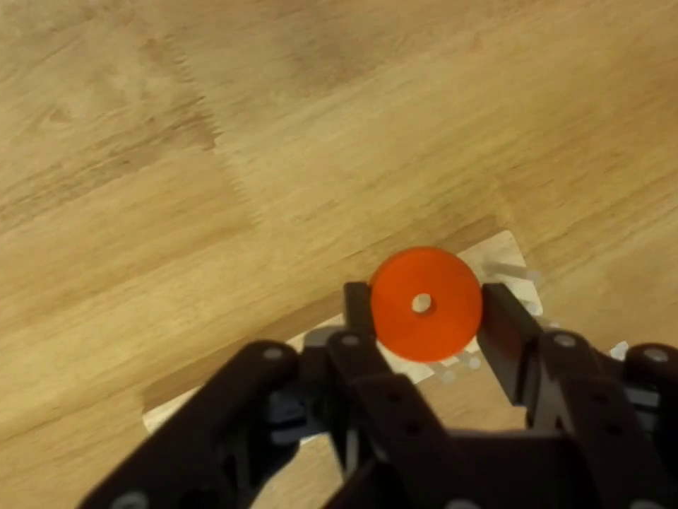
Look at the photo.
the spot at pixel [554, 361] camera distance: 4.6 in
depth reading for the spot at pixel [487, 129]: 11.4 in
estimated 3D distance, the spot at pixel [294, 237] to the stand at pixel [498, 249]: 4.3 in
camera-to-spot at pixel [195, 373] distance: 10.5 in
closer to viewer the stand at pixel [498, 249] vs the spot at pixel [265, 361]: the spot at pixel [265, 361]
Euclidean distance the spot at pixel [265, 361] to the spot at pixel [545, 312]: 9.3 in
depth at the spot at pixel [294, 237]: 10.7 in
